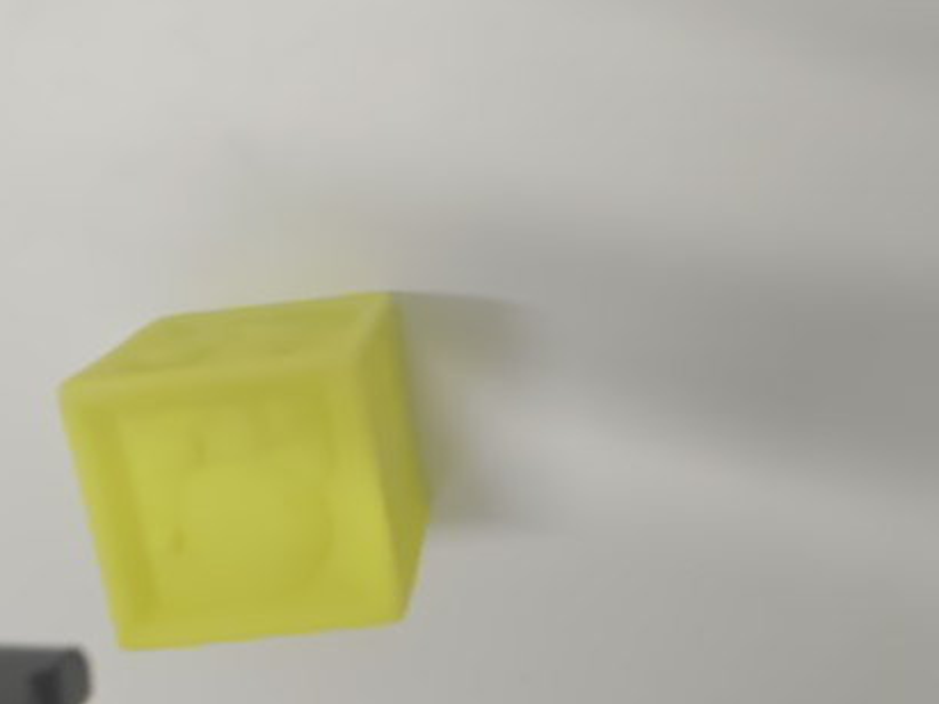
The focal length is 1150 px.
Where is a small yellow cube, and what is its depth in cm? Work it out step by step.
Location: (243, 435)
Opposite edges: (83, 492), (417, 454)
Span in pixels = sqrt((417 - 83)**2 + (492 - 454)**2) = 336 px
True span ~ 6.8 cm
Distance from the camera = focal length * true span / span in pixels = 1150 * 6.8 / 336 = 23.3 cm
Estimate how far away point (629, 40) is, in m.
0.242
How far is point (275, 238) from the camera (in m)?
0.252
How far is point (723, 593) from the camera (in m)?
0.276
